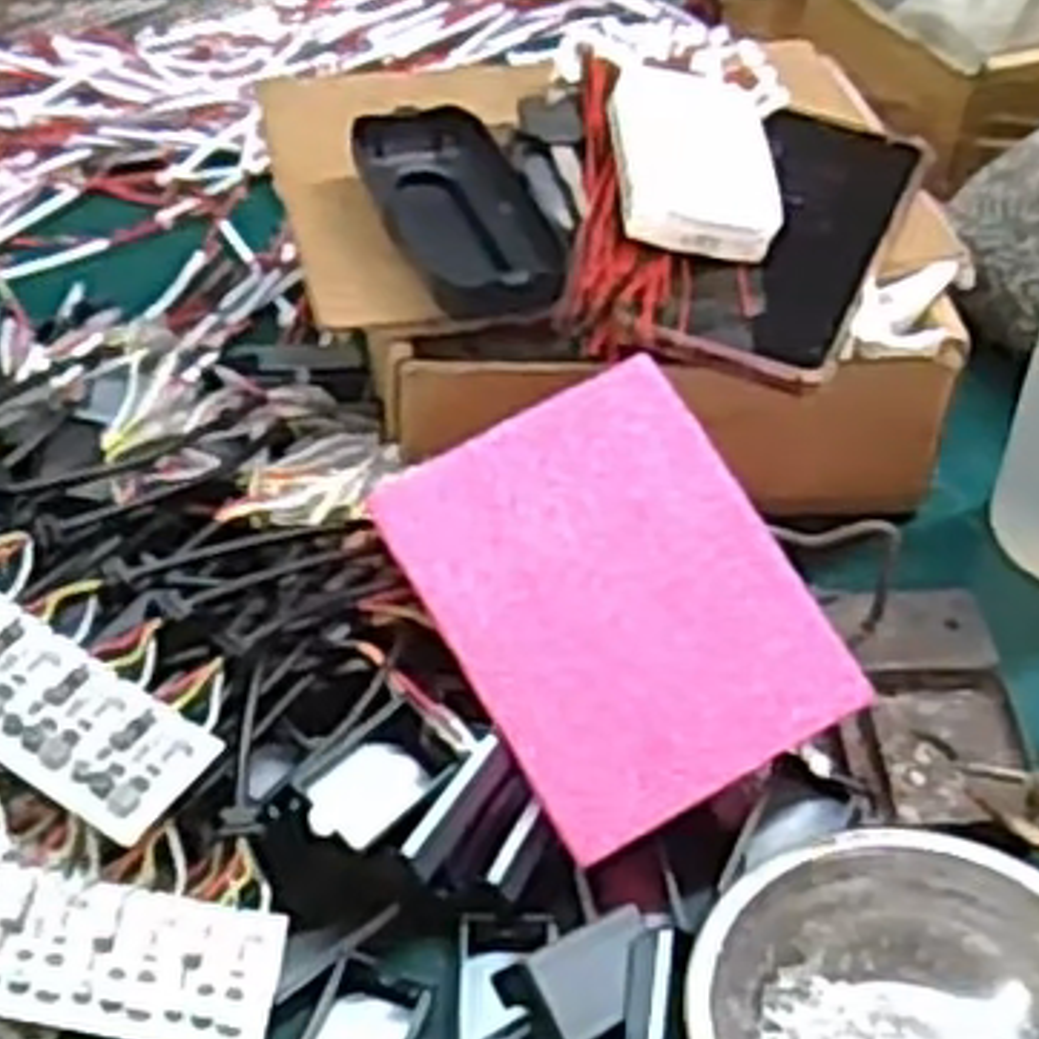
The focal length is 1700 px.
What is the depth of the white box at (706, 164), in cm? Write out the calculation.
Endpoints: (698, 75), (699, 257)
True span ~ 6.7 cm
Span in the image = sqrt((699 - 698)**2 + (257 - 75)**2) = 182 px
Distance = focal length * true span / span in the image = 1700 * 6.7 / 182 = 62.6 cm
